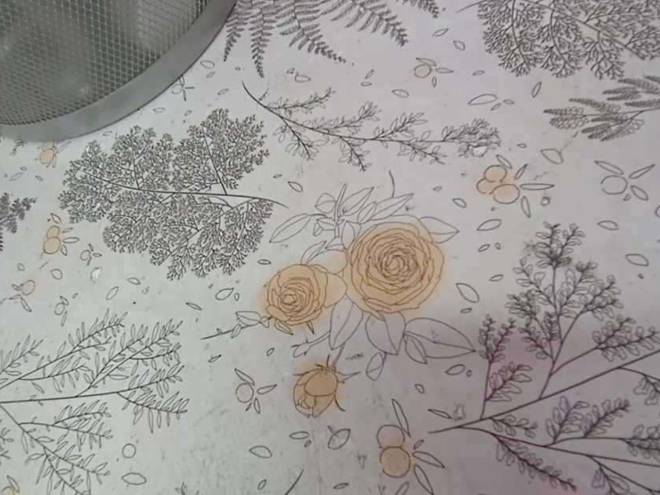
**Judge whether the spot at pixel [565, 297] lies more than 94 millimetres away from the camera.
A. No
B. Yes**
B

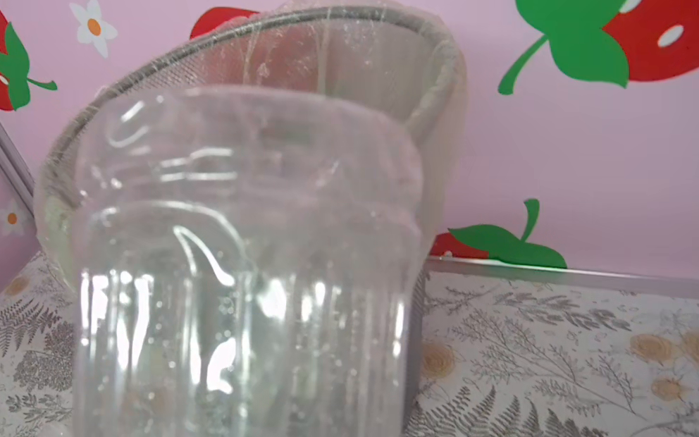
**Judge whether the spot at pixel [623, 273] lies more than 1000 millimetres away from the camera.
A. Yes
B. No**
B

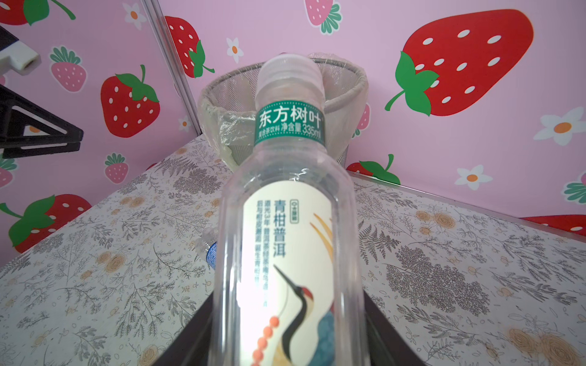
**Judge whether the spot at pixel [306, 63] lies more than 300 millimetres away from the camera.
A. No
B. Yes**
A

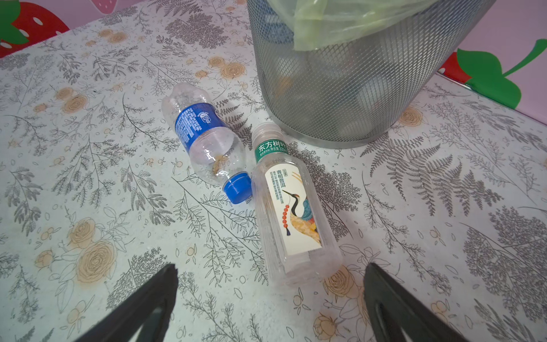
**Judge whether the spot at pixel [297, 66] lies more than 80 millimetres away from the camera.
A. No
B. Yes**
B

